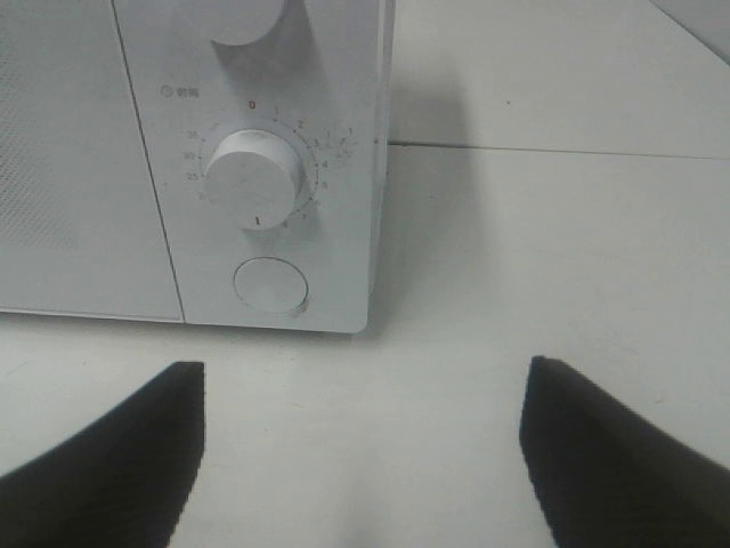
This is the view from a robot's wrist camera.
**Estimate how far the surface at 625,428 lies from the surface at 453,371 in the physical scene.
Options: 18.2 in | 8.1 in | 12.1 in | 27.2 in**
8.1 in

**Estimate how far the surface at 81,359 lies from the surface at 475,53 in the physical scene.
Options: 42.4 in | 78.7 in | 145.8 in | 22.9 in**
22.9 in

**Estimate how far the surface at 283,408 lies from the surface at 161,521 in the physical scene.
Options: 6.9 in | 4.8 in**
6.9 in

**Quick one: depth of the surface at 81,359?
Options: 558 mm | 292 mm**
292 mm

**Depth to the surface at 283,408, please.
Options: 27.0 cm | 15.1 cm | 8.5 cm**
27.0 cm

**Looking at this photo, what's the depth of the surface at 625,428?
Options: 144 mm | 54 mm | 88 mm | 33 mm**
88 mm

